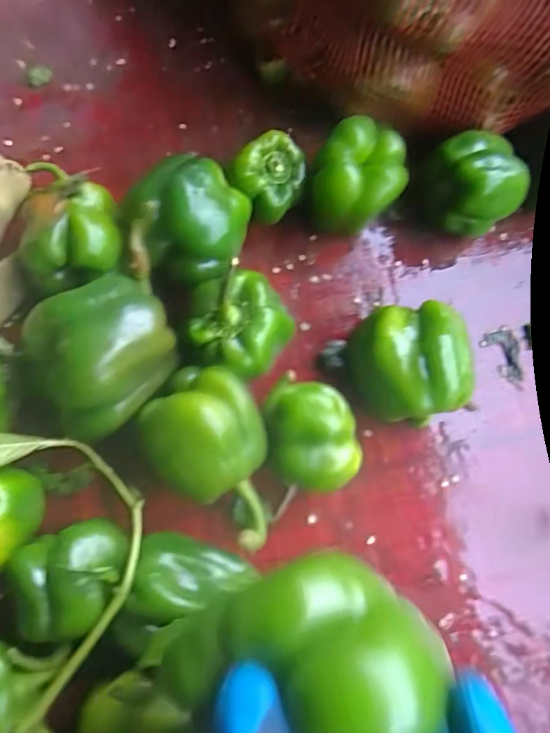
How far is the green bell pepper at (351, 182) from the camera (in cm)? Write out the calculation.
Edges: (356, 115), (356, 234)
Physical size ~ 10.0 cm
Apparent size = 234 - 115 = 119 px
Focal length ~ 520 px
Depth = focal length * physical size / apparent size = 520 * 10.0 / 119 = 43.7 cm
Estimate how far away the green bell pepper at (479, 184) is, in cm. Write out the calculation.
Edges: (423, 218), (514, 150)
Physical size ~ 9.8 cm
Apparent size = sqrt((514 - 423)**2 + (218 - 150)**2) = 114 px
Depth = focal length * physical size / apparent size = 520 * 9.8 / 114 = 44.7 cm
